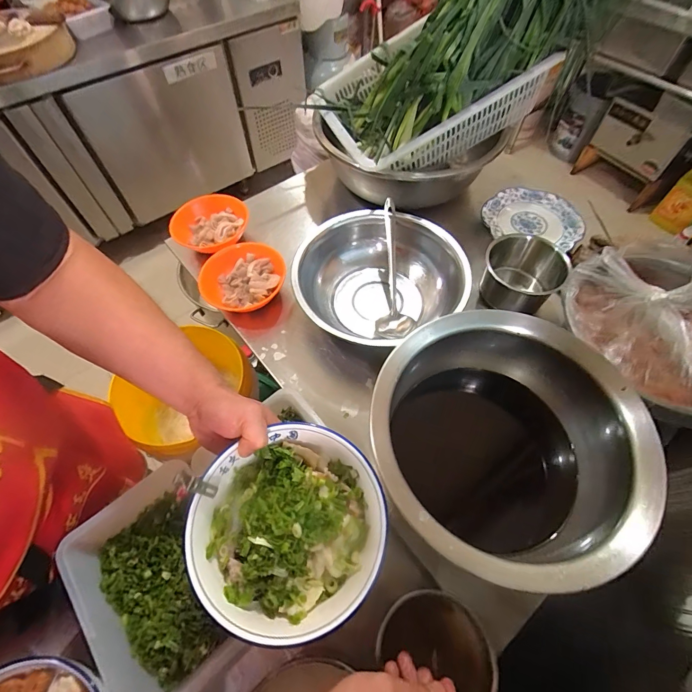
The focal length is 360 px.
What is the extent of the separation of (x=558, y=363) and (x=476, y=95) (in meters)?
0.48

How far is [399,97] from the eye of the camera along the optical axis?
60.2 centimetres

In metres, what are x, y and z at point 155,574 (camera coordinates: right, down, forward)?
(-0.247, 0.296, 0.471)

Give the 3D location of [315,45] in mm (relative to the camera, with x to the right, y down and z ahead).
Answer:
(-146, -1458, 1760)

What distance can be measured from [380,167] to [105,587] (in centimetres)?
74.2

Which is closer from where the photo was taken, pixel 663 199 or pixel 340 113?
pixel 340 113

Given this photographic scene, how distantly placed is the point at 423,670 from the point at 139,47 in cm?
206.6

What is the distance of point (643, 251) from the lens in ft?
1.90

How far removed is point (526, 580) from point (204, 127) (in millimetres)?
2148

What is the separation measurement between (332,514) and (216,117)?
76.61 inches

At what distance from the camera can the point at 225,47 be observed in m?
1.50

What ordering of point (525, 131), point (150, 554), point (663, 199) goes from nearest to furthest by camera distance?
point (150, 554) < point (663, 199) < point (525, 131)

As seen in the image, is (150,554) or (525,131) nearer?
(150,554)

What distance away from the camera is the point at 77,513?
49.4cm

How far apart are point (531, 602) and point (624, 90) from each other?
2019mm

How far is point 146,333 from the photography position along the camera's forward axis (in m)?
0.40

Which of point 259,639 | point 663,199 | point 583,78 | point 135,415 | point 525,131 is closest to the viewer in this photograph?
point 259,639

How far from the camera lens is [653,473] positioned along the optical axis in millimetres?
340

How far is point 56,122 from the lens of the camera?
1356mm

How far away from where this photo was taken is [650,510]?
32.4 cm

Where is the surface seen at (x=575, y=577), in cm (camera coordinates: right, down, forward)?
(19.4, 19.6, 30.7)

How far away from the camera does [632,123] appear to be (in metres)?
1.65

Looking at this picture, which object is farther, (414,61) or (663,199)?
(663,199)
